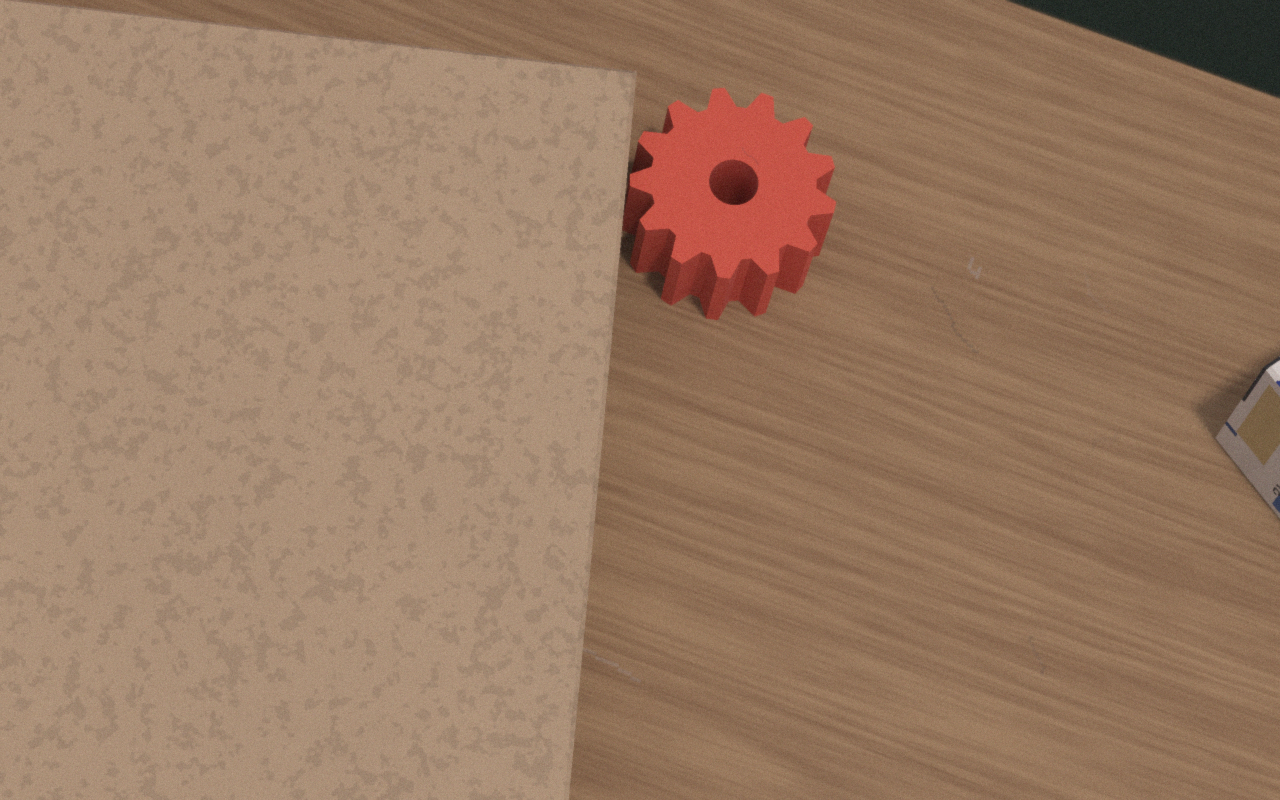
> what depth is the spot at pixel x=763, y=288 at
~24.4 inches
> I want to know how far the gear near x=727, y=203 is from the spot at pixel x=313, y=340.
~3.2 inches
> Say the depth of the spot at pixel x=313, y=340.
~23.5 inches
